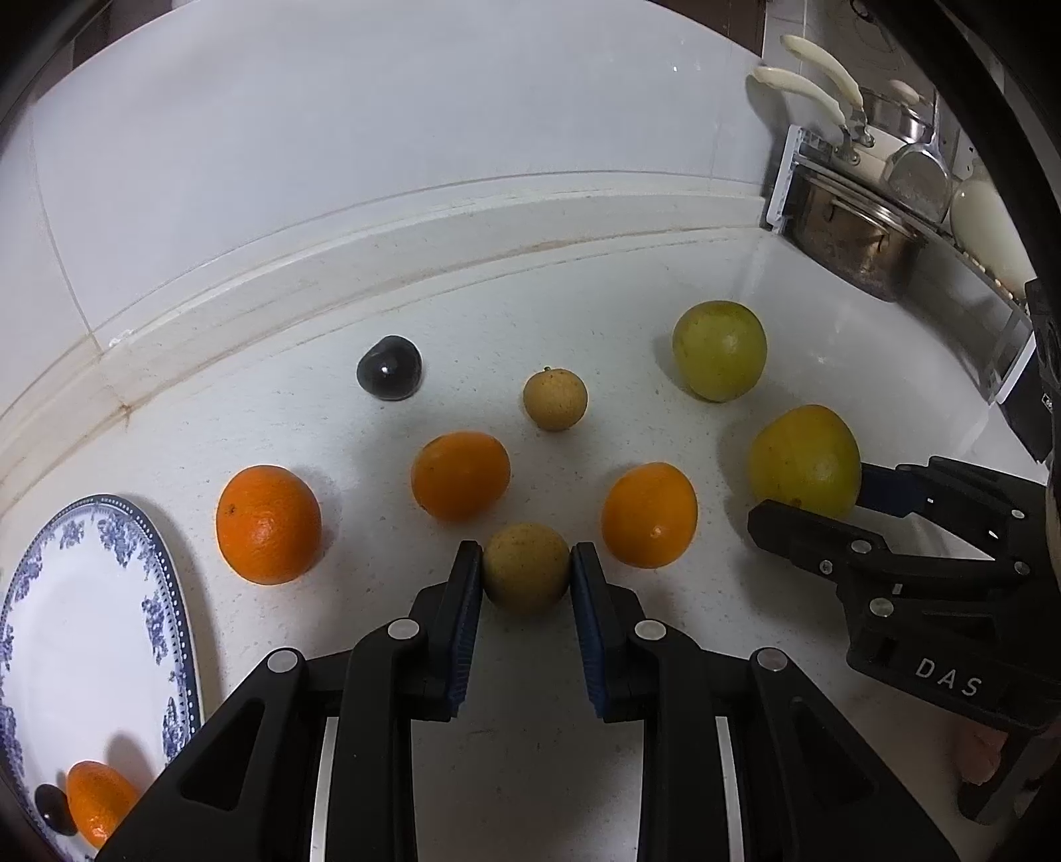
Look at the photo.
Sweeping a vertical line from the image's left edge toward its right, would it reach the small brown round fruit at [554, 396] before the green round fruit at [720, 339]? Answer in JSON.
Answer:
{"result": "yes"}
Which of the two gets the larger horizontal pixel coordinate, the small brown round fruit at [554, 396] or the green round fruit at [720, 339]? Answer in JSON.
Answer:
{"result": "the green round fruit"}
